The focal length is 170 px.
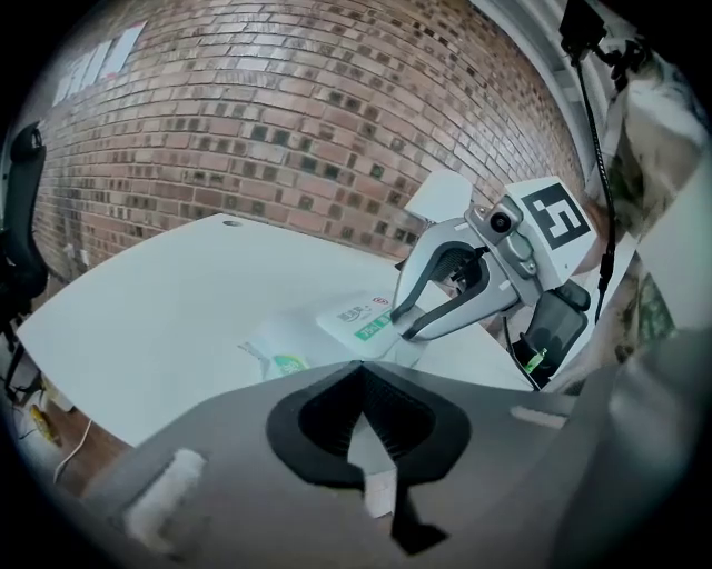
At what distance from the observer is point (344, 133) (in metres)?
0.417

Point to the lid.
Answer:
(359, 319)

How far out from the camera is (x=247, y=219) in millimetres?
472

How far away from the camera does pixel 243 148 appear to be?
0.371 metres

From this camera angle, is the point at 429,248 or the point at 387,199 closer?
the point at 429,248

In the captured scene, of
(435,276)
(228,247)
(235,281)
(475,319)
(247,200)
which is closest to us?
(475,319)

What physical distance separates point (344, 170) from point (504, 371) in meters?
0.662

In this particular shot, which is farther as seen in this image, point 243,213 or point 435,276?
point 243,213

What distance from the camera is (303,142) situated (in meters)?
0.407

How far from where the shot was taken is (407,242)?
0.638m

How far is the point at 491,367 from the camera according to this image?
0.244 m

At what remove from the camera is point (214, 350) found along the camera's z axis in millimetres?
121

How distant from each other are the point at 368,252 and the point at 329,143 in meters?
0.391

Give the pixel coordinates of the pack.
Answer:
[292, 348]

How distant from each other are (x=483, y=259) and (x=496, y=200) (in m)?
0.843

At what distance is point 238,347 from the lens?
137 mm

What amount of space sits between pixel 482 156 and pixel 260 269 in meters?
0.898

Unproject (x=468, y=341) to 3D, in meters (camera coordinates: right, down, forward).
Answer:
(0.230, 0.124, 0.299)

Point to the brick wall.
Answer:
(277, 122)

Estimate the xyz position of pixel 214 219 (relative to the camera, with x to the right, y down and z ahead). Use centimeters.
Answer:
(-40.8, -17.9, 38.0)
